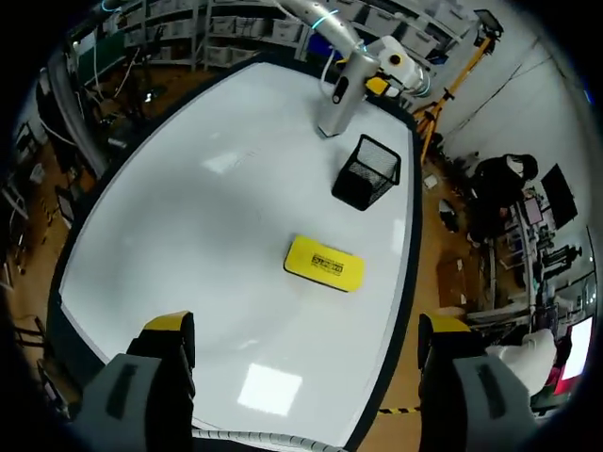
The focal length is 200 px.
What gripper opening do I need for the yellow eraser? Measure in cm. Just the number.
5.0
